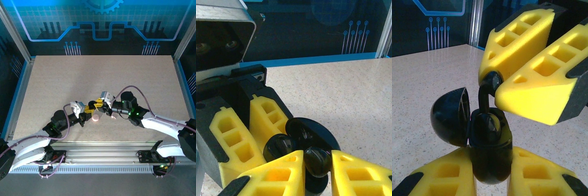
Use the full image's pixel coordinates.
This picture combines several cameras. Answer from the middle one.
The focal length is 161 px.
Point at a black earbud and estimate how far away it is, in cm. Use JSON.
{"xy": [317, 159], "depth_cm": 8.3}
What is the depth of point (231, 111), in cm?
11.2
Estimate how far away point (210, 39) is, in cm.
8.7
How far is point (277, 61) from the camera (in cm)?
65.6
